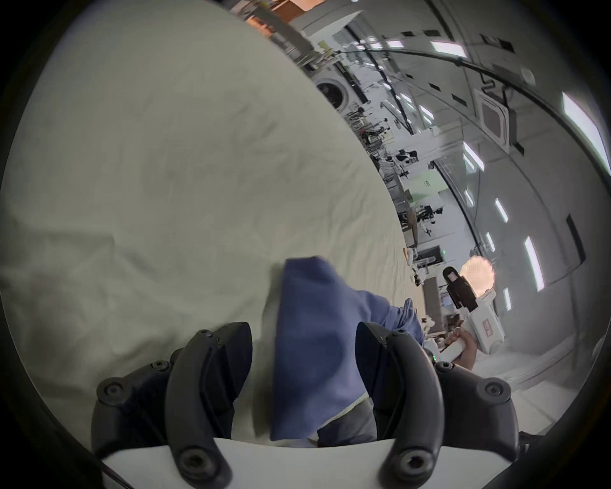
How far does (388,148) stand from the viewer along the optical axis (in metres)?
6.181

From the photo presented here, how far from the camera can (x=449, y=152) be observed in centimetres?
520.9

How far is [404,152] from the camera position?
13.680ft

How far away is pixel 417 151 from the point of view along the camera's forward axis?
5.598 m

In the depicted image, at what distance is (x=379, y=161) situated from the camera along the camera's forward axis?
4.538 meters

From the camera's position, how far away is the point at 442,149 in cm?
519.6

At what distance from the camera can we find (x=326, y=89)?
152.9cm

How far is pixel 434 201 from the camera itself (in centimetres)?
443.3

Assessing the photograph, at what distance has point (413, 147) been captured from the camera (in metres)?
5.546
